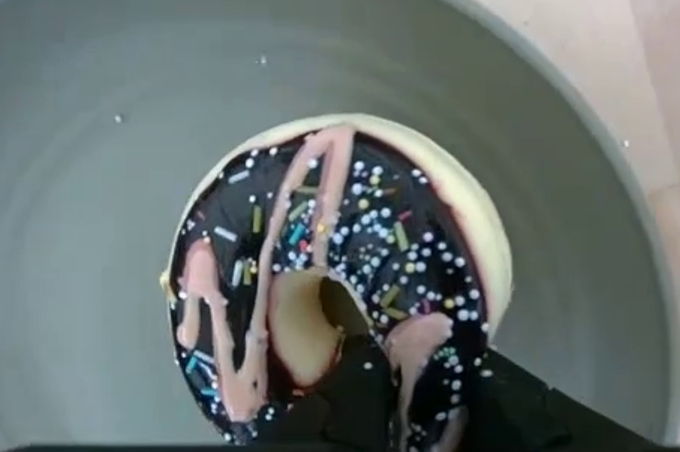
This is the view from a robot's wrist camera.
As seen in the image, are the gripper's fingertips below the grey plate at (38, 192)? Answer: Yes.
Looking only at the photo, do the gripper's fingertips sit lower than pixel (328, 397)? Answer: No.
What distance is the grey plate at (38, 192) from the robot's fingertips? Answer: Roughly 10.8 centimetres.
